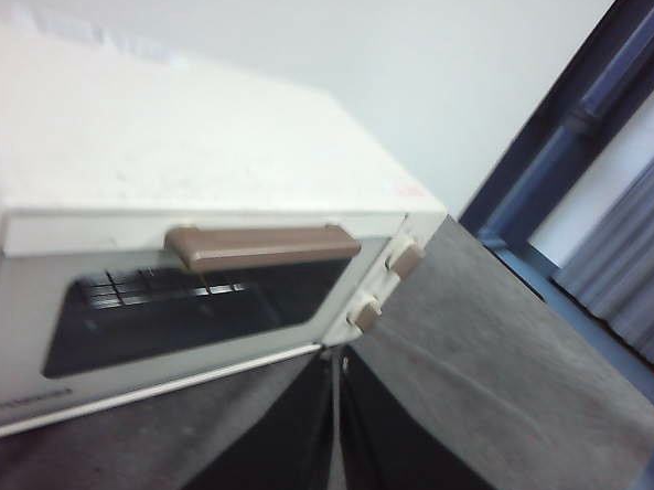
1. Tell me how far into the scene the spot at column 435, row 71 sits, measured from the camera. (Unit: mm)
About 1090 mm.
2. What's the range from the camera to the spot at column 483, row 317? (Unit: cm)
About 80.3 cm.
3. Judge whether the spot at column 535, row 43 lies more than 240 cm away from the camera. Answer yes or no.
No.
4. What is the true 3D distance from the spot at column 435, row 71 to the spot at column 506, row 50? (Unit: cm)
About 23.8 cm.
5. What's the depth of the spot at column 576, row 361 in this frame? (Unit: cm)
About 83.6 cm.
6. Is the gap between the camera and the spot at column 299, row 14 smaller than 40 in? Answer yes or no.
Yes.
